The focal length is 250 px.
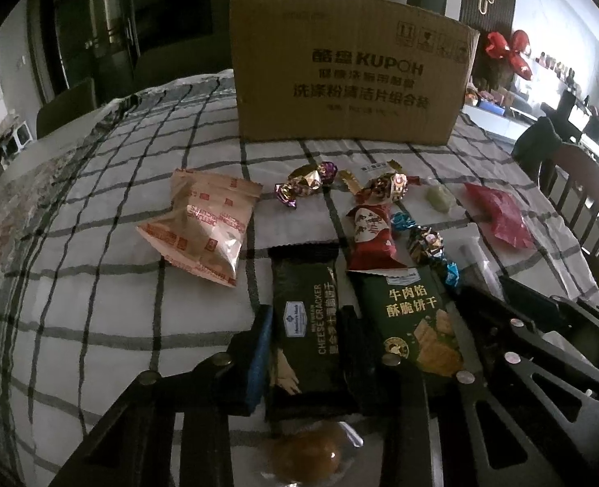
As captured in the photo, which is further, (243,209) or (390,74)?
(390,74)

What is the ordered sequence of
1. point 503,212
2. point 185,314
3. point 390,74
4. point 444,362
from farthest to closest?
point 390,74
point 503,212
point 185,314
point 444,362

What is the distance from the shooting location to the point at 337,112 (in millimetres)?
215

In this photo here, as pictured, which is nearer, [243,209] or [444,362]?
[444,362]

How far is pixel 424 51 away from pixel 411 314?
0.220m

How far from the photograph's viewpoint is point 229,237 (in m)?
0.140

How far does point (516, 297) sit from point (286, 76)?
0.779ft

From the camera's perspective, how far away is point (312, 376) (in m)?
0.096

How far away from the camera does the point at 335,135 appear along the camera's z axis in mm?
237

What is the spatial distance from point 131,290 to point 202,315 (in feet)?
0.185

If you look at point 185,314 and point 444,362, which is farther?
point 185,314

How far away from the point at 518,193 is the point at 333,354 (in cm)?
27.5

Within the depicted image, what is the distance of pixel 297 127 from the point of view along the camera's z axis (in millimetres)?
228

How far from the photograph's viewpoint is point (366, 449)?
8.3 centimetres

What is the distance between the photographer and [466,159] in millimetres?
237

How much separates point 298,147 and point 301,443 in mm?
233

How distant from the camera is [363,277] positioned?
0.430 ft

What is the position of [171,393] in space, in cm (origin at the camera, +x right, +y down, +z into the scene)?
(-3.8, 4.4, 5.8)

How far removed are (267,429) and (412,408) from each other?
0.073 meters

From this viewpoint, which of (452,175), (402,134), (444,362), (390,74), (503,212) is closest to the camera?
(444,362)

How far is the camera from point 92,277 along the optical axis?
140 millimetres

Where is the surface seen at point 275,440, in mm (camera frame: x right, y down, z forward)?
(-11, 86, 86)

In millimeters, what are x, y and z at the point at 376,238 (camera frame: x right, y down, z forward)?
(44, -3, 138)
